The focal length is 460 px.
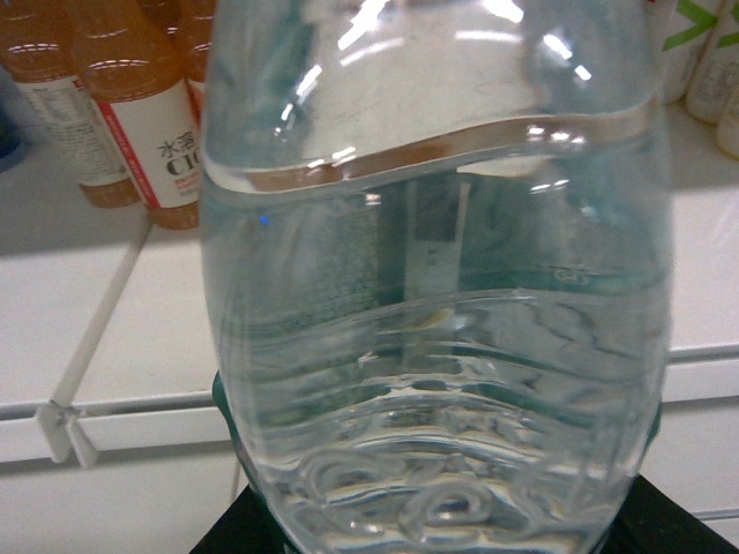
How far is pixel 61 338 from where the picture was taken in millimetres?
291

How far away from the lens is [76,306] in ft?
1.025

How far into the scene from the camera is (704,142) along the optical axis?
0.403 m

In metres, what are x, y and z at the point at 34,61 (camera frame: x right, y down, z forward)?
(-0.237, -0.156, 0.317)

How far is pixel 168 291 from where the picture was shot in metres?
0.323

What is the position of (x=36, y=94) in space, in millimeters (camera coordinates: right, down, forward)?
(-244, -138, 328)

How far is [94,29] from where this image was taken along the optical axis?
285mm

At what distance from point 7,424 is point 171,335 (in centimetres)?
9.4

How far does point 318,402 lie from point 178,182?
0.304 metres

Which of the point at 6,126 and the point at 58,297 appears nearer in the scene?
the point at 58,297

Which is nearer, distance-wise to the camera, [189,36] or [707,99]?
[189,36]

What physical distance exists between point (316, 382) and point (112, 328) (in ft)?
0.874

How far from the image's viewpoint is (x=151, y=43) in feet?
0.974

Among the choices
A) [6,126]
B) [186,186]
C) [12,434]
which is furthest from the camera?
[6,126]

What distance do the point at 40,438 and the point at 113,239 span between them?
0.539ft

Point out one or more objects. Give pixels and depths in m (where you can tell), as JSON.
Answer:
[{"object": "white shelf", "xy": [104, 345], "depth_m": 0.293}, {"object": "water", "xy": [434, 289]}]

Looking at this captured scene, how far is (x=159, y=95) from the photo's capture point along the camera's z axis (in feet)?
1.004

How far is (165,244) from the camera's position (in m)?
0.361
